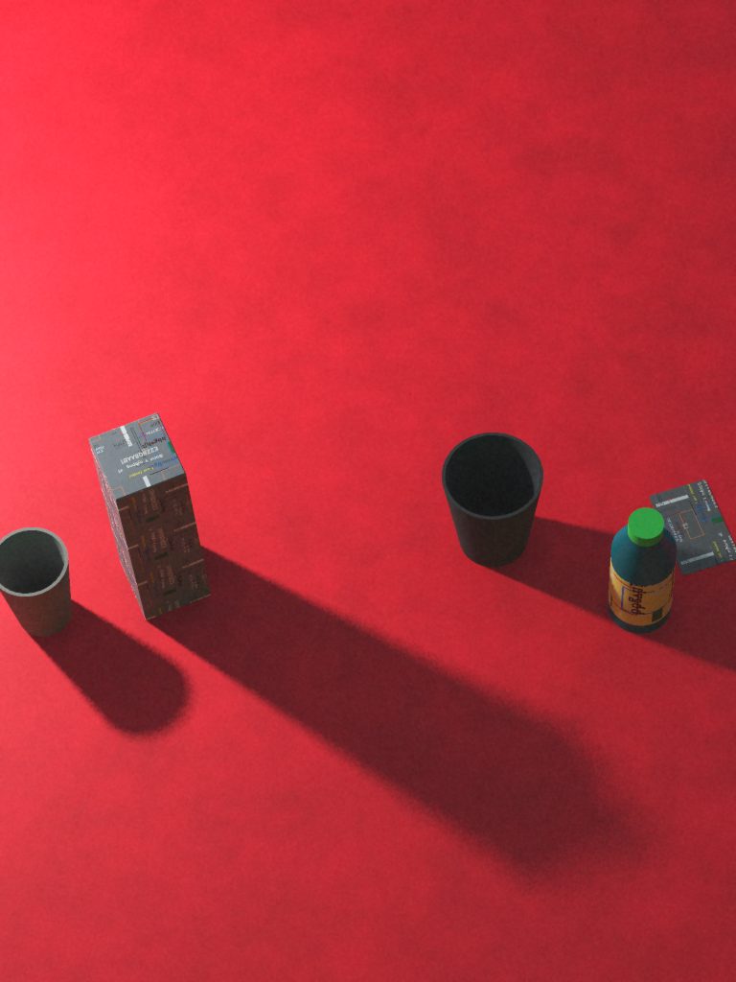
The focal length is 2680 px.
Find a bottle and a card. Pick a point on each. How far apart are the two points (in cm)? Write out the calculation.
Bottle: at (642, 572), depth ≈ 224.8 cm
Card: at (695, 526), depth ≈ 238.7 cm
Gap across the image ≈ 7.1 cm
Depth gap = 238.7 - 224.8 = 13.9 cm
Total distance = √(gap across the image² + depth gap²) = √(7.1² + 13.9²) = 15.6 cm
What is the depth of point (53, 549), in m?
2.33
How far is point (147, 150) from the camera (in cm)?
263.7
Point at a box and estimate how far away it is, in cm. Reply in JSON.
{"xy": [150, 515], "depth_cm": 222.9}
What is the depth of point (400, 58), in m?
2.68
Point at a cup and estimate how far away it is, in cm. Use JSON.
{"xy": [35, 579], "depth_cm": 236.9}
